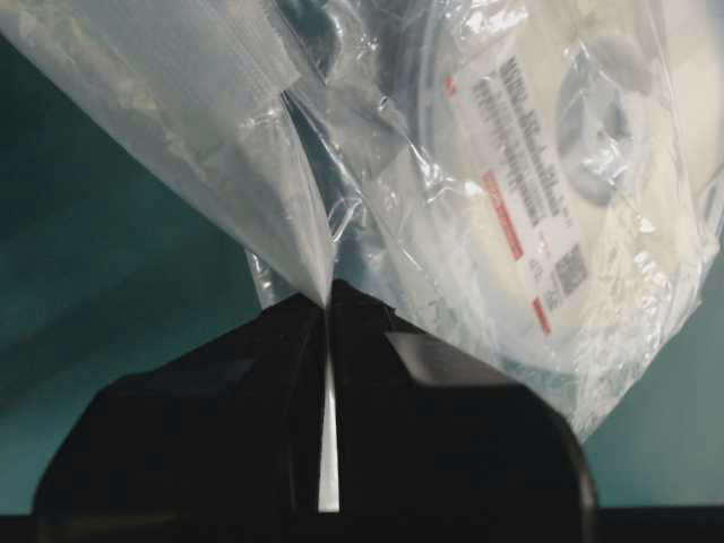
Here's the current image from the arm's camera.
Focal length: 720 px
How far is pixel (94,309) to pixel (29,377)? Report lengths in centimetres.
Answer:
1.9 cm
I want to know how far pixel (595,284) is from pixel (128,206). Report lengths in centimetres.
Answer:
16.9 cm
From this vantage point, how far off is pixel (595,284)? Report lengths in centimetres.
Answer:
25.6 cm
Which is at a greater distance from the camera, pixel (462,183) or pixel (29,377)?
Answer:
Pixel (462,183)
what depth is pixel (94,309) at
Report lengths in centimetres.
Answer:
15.7 cm
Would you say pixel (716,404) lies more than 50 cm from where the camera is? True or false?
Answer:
False
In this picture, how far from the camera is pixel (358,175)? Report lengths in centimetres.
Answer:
18.7 cm
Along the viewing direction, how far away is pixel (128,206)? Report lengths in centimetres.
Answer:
15.9 cm
